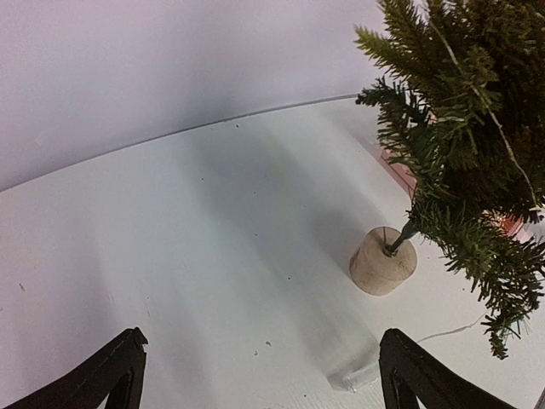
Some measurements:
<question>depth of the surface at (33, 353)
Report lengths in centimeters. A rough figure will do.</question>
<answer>23 cm</answer>
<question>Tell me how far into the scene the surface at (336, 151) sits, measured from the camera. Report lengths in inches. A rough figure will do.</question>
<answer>20 in</answer>
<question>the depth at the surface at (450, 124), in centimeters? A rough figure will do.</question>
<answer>12 cm</answer>
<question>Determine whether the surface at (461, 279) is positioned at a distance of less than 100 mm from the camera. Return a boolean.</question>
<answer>False</answer>
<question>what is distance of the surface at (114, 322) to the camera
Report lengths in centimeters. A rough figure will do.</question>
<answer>27 cm</answer>
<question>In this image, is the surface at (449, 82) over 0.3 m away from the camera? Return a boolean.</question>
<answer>False</answer>
